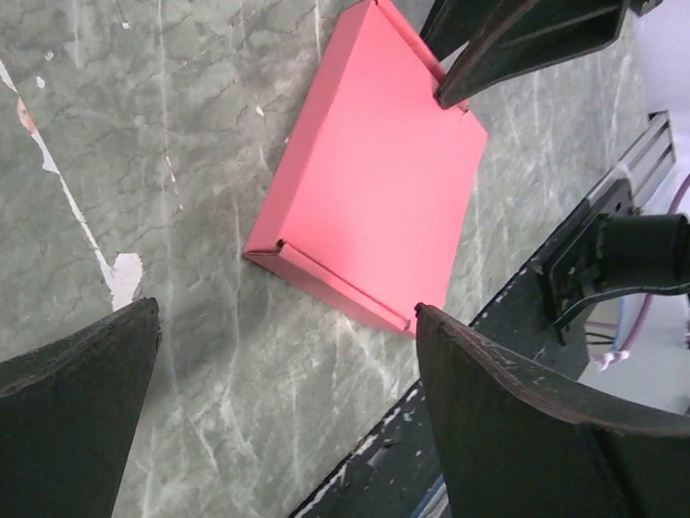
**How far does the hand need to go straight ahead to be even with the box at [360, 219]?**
58 millimetres

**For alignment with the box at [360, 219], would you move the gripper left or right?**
right

